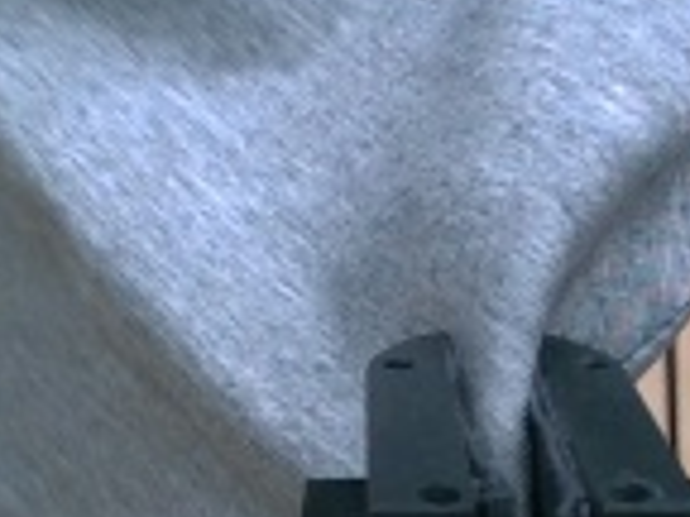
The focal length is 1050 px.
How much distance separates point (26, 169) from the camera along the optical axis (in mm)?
158

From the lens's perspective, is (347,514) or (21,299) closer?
(347,514)

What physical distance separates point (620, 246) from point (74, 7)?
0.098m

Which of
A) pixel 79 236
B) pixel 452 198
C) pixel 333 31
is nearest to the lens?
pixel 452 198

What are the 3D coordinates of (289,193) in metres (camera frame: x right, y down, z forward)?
(-0.008, -0.009, 0.149)

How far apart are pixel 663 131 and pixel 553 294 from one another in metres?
0.025

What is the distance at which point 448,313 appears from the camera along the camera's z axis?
0.113 metres

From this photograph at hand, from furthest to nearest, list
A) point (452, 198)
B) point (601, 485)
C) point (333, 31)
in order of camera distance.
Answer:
point (333, 31), point (452, 198), point (601, 485)

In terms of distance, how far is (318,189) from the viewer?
0.486 feet

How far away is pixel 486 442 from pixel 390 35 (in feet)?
0.268

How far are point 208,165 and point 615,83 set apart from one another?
6.1 cm

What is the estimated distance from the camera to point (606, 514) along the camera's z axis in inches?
2.89

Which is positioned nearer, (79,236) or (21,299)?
(79,236)

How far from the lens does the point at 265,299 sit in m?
0.135

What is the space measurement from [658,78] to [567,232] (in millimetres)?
27

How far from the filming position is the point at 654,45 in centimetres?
12.8

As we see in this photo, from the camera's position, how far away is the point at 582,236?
0.113 meters

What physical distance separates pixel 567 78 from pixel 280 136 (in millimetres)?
51

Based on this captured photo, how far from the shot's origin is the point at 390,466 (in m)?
0.083

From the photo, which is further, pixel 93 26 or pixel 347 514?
pixel 93 26

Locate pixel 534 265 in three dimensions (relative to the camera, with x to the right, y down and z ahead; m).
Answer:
(0.019, 0.001, 0.106)

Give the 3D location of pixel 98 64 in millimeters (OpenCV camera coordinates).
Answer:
(-39, -30, 169)

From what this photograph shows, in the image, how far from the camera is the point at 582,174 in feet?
0.367
